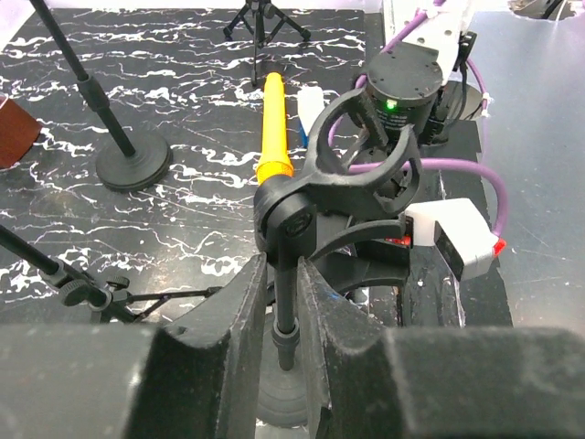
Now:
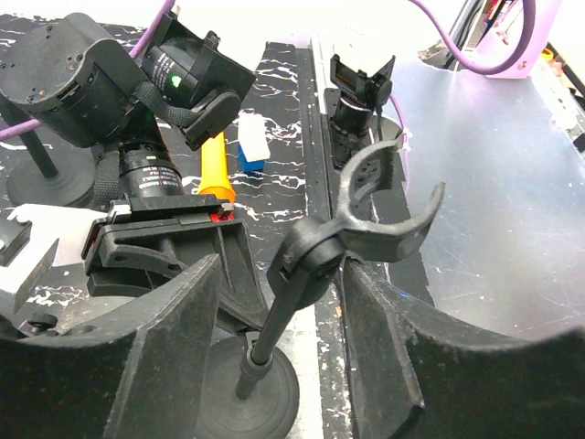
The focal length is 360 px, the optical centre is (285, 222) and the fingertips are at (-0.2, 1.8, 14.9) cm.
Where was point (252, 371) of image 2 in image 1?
[281, 340]
